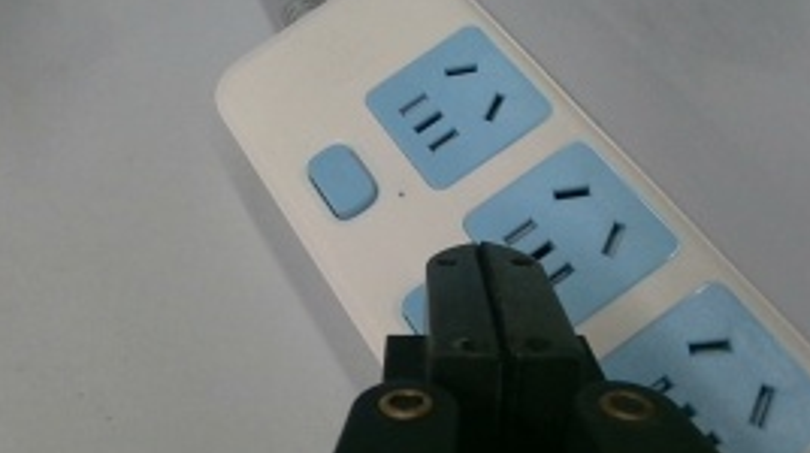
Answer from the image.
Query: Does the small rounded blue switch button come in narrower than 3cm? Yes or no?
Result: Yes.
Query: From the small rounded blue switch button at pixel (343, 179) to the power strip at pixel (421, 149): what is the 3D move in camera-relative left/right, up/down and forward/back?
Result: Right 1.8cm, up 0.7cm, forward 0.0cm.
